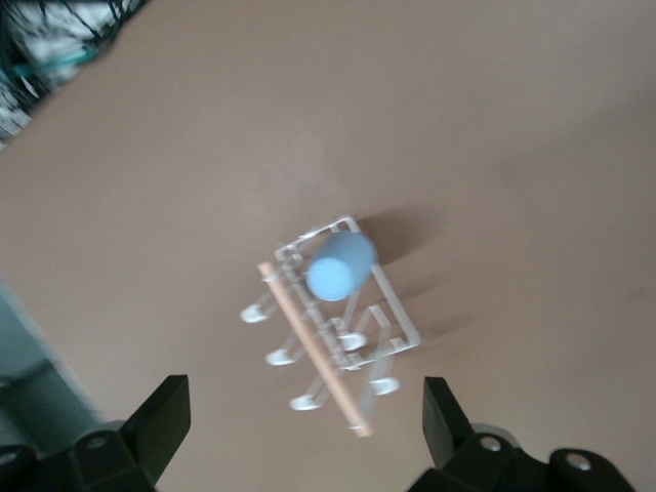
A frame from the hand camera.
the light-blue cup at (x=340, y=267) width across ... 6.5 centimeters
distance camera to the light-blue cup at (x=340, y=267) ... 44.2 centimeters
